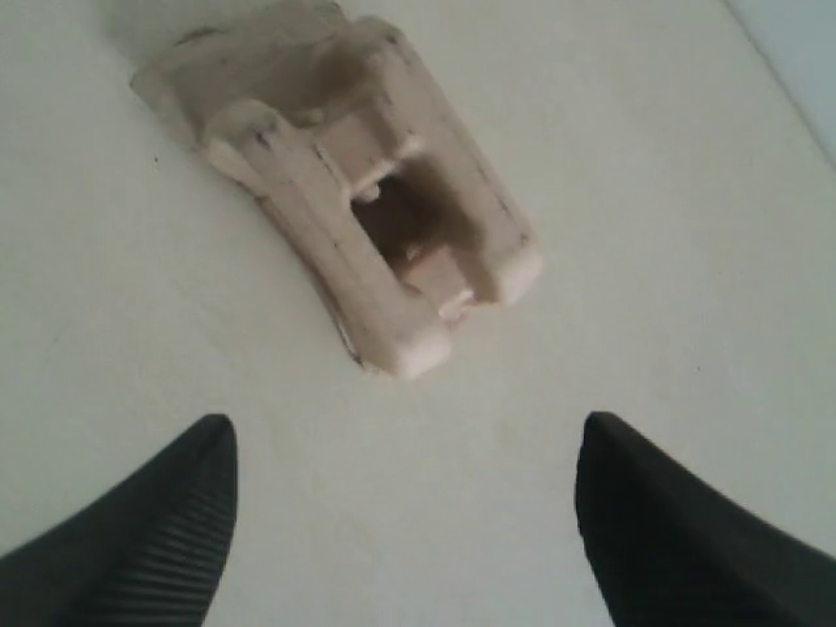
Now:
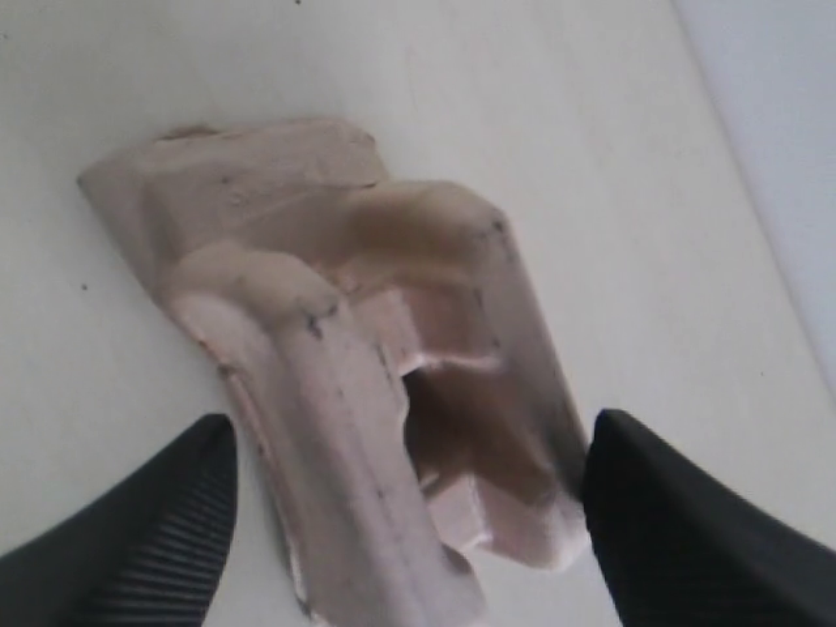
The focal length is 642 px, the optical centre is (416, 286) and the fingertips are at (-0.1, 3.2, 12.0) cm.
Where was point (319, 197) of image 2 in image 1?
[294, 56]
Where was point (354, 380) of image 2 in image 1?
[300, 172]
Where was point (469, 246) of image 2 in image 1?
[372, 60]
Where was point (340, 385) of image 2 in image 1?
[290, 177]
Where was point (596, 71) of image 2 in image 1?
out of view
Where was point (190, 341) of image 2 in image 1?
[230, 183]
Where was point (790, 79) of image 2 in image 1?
out of view
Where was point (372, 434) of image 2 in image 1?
[321, 206]
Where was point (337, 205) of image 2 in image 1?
[308, 59]
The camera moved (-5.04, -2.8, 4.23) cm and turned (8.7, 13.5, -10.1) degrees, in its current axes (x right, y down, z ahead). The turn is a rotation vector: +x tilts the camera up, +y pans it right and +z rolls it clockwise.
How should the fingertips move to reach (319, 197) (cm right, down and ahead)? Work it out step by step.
In image 1: (294, 56)
Lens distortion: small
Corrected for the turn = (294, 56) rotated by (-8.7, -13.5, 10.1) degrees = (173, 118)
Shift in x = 173 - 319 = -146 px
Pixels from centre = 173 - 416 = -243 px
Depth = (focal length · move right - pixels from centre · move ahead) / shift = (642 · (-5.04) - (-243) · 4.23) / (-146) = (-3235.68 - (-1027.89)) / (-146) = -2207.79 / (-146) = 15.1 cm
Right of the camera = (x - centre x) · depth / focal length = (319 - 416) · 15.1 / 642 = -2.3 cm
Down from the camera = (y - centre y) · depth / focal length = (197 - 286) · 15.1 / 642 = -2.1 cm
From the fingertips = (right, down, depth) - fingertips = (-2.3, -2.1, 15.1) - (-0.1, 3.2, 12.0) = (-2.2, -5.3, 3.1) cm
Between the fingers? no
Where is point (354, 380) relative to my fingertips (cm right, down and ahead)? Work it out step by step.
In image 1: (300, 172)
Lens distortion: small
Corrected for the turn = (300, 172) rotated by (-8.7, -13.5, 10.1) degrees = (153, 233)
Shift in x = 153 - 354 = -201 px
Pixels from centre = 153 - 416 = -263 px
Depth = (focal length · move right - pixels from centre · move ahead) / shift = (642 · (-5.04) - (-263) · 4.23) / (-201) = (-3235.68 - (-1112.49)) / (-201) = -2123.19 / (-201) = 10.6 cm
Right of the camera = (x - centre x) · depth / focal length = (354 - 416) · 10.6 / 642 = -1.0 cm
Down from the camera = (y - centre y) · depth / focal length = (380 - 286) · 10.6 / 642 = 1.6 cm
From the fingertips = (right, down, depth) - fingertips = (-1.0, 1.6, 10.6) - (-0.1, 3.2, 12.0) = (-0.9, -1.6, -1.4) cm
Between the fingers? no
